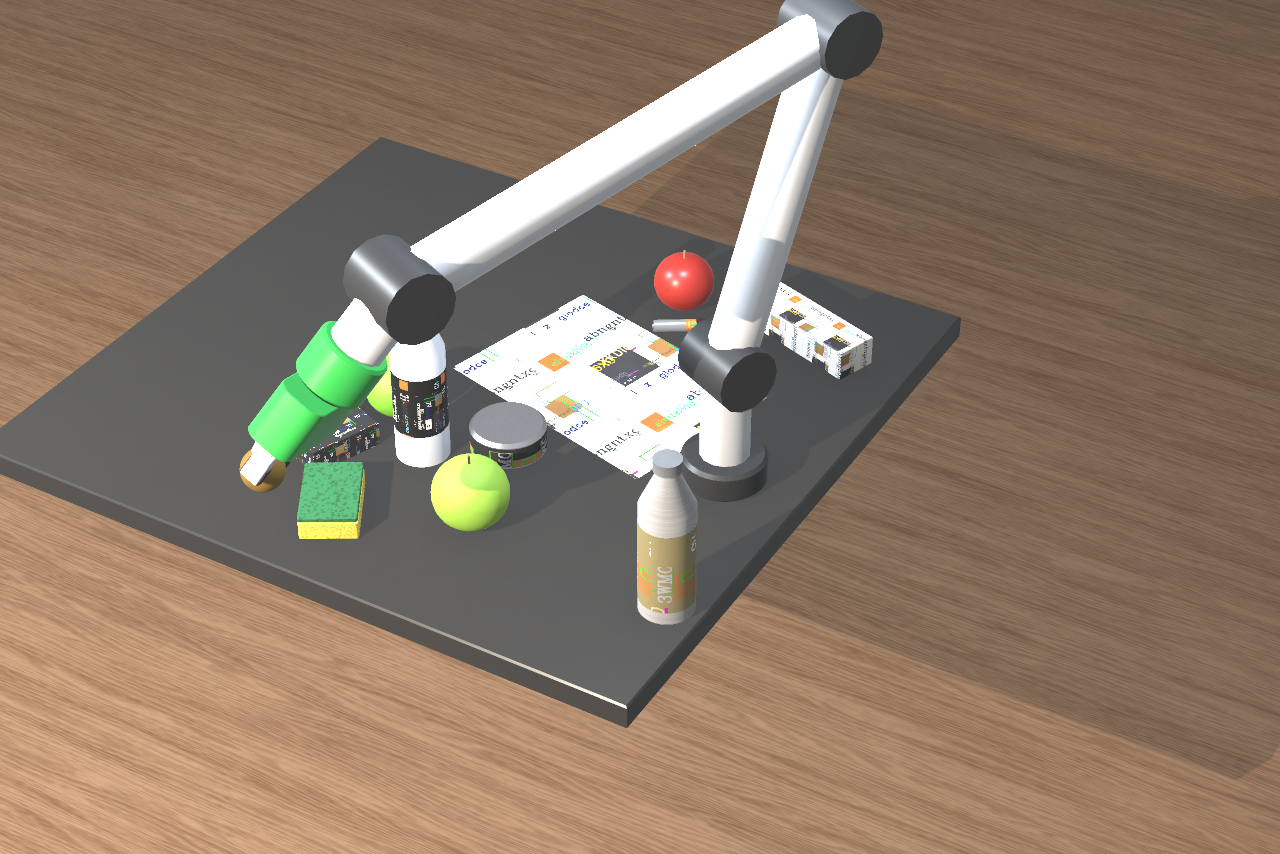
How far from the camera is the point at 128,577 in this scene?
12.130 ft

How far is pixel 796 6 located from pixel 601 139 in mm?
269

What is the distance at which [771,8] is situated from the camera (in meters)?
5.099

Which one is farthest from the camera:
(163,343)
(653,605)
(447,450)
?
(163,343)

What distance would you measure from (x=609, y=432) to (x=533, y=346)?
0.620ft

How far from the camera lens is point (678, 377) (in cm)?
292.7

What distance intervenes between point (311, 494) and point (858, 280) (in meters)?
1.789

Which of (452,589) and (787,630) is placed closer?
(452,589)

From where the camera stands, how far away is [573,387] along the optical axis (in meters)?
2.912

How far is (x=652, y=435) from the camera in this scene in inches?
111.78

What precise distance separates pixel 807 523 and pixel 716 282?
2.607 feet

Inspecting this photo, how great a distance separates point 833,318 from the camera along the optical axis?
9.701 ft

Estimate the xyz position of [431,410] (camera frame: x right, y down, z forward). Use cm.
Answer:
(-22.4, -1.8, 275.1)

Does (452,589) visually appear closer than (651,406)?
Yes

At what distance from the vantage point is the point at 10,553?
374.1 centimetres

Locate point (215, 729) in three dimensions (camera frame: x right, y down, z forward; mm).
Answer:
(-570, 406, 3444)

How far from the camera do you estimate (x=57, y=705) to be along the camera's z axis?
11.423 feet
